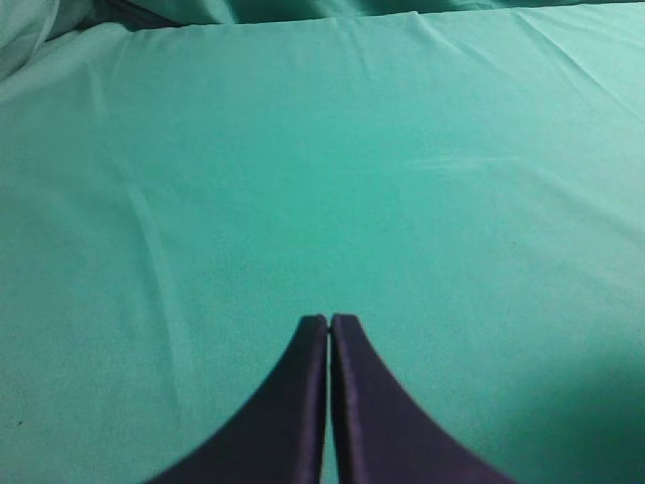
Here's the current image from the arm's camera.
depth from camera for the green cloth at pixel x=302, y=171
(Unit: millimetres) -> approx. 386mm
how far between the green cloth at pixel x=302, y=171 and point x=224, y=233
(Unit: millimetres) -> approx. 84mm
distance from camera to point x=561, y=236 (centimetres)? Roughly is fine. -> approx. 33cm
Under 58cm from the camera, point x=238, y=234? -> yep
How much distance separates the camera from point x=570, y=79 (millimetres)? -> approx. 483mm
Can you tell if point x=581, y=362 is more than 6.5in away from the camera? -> yep
